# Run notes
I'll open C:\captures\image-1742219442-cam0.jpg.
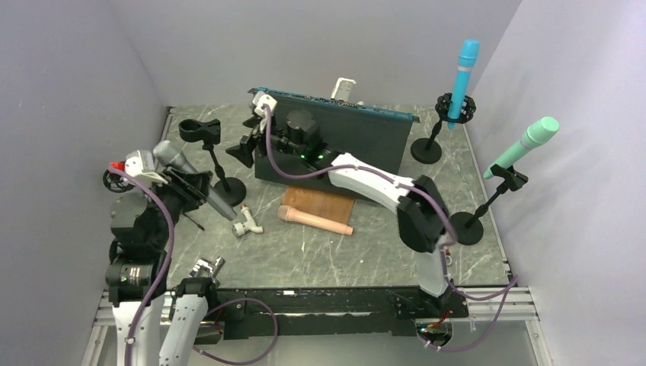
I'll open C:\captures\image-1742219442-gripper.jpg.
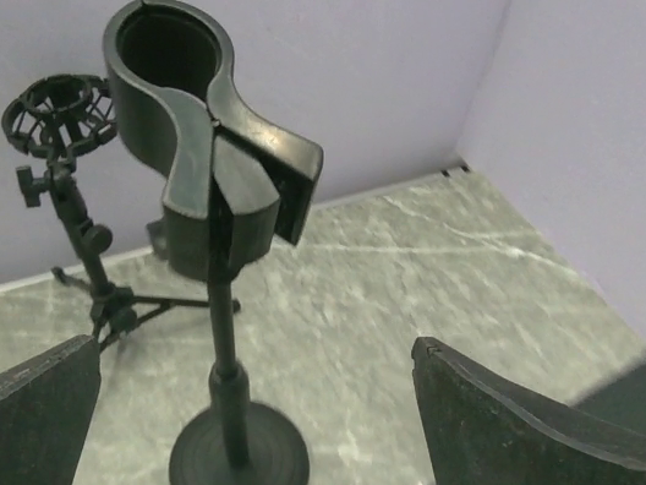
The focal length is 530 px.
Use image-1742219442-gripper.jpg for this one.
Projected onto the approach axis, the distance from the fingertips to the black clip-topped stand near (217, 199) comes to 43 mm.
